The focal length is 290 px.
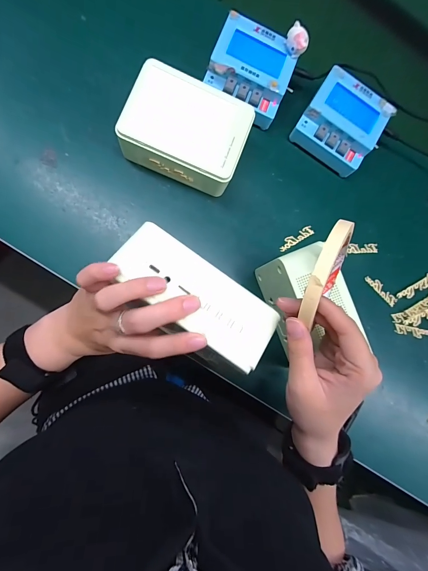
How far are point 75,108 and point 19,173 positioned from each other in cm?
10.6

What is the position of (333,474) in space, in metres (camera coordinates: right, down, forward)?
(0.103, 0.163, 0.250)

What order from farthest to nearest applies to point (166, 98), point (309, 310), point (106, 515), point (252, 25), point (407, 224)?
point (407, 224), point (252, 25), point (166, 98), point (309, 310), point (106, 515)

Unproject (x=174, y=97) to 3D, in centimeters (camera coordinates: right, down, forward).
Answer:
(-4.5, -21.6, 33.3)

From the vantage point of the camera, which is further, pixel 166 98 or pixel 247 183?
pixel 247 183

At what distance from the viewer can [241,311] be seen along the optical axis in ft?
0.738

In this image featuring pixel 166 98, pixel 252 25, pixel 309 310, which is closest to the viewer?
pixel 309 310

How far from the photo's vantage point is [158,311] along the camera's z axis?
0.207m

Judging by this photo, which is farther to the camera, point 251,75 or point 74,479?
point 251,75

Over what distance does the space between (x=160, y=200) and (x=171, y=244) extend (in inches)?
6.55

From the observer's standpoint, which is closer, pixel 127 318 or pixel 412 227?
pixel 127 318

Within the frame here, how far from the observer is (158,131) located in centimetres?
32.7

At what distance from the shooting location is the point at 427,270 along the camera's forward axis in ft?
1.399

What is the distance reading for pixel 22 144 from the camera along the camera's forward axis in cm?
35.4

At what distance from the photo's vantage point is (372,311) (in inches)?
15.94

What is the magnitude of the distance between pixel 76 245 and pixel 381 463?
486 millimetres

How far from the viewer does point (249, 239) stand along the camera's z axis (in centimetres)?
39.0

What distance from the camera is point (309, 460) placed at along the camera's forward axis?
250mm

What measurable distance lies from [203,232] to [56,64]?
11.11 inches

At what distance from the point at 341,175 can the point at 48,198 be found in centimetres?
39.2

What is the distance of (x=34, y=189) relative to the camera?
1.149 feet

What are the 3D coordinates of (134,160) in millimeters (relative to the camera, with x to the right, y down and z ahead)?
(-100, -158, 364)

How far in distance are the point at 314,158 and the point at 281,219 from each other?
0.100 meters
